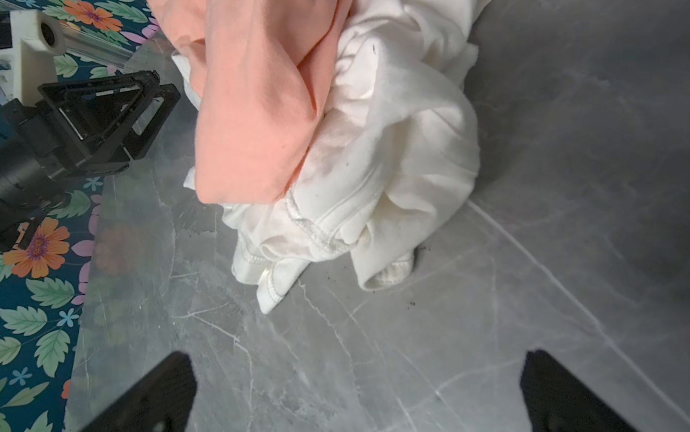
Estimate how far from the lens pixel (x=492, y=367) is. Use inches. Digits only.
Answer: 5.8
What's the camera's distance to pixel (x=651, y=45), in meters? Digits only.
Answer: 0.114
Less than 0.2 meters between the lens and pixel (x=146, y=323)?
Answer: no
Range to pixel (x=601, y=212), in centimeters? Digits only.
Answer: 12.3
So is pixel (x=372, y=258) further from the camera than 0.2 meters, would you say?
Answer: no
